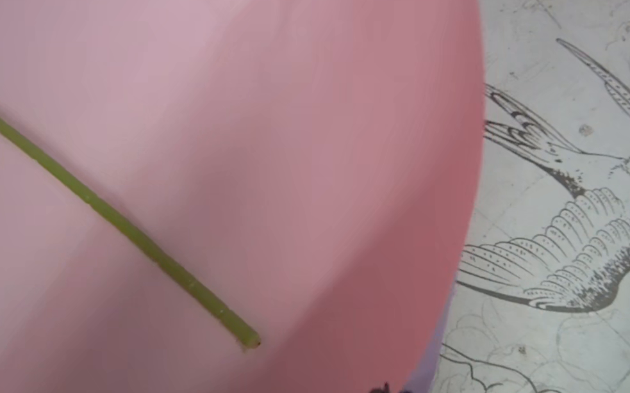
The point at (456, 292) lies at a distance from the pink paper @ (133, 62) of about 6.6 inches.
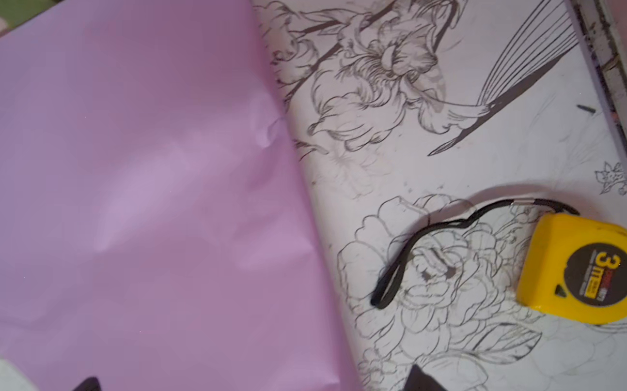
The yellow tape measure @ (583, 269) lies at a distance from the point at (498, 375) of about 3.3 inches.
